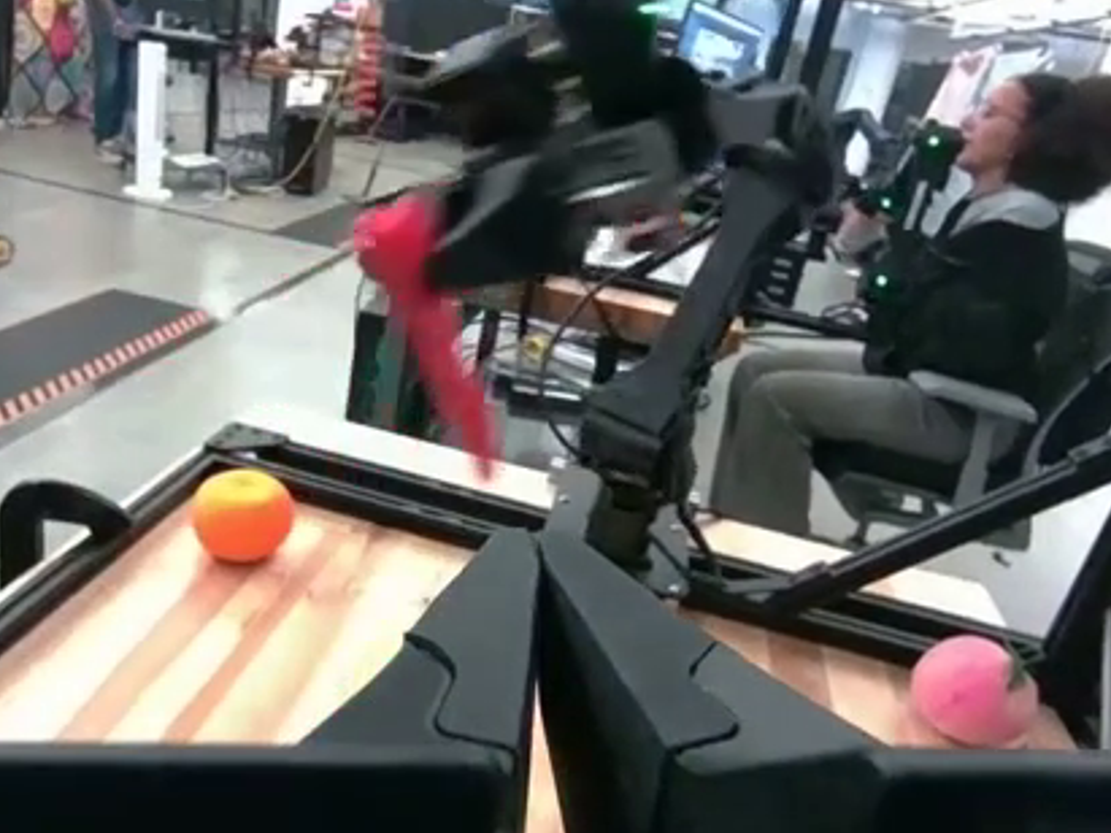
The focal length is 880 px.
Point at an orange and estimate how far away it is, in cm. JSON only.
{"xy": [241, 504], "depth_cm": 66.2}
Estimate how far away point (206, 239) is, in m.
4.493
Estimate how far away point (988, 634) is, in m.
0.723
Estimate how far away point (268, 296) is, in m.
3.880
